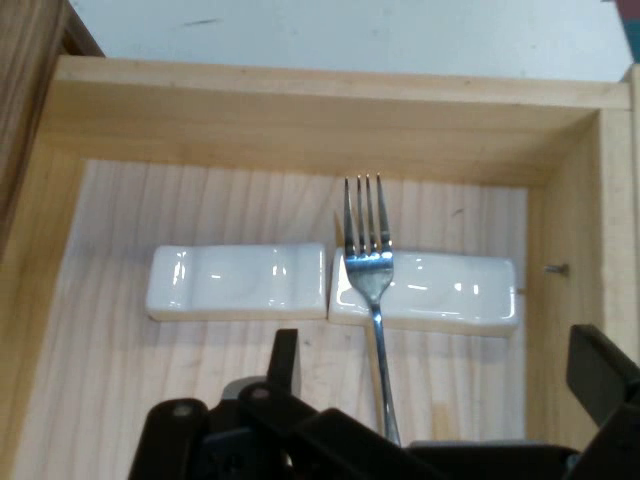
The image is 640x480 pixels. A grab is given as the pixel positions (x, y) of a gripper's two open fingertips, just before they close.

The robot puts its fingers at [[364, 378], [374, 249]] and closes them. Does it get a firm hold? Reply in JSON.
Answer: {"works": false, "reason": "finger_hits_object"}

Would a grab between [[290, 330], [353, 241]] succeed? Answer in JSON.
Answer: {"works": false, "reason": "finger_hits_object"}

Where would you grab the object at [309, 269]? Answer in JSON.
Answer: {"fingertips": [[310, 235], [335, 339]]}

